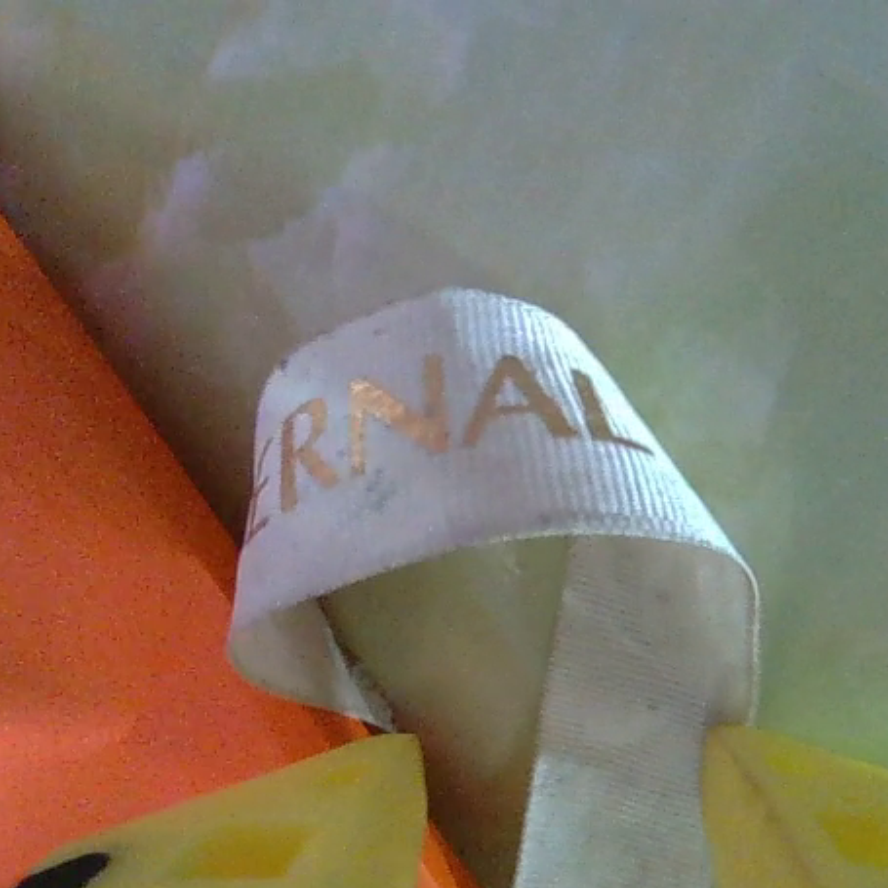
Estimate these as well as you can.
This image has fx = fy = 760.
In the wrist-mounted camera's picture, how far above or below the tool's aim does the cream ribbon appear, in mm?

up by 46

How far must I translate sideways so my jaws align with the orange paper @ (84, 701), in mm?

left by 64

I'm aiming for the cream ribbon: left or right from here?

left

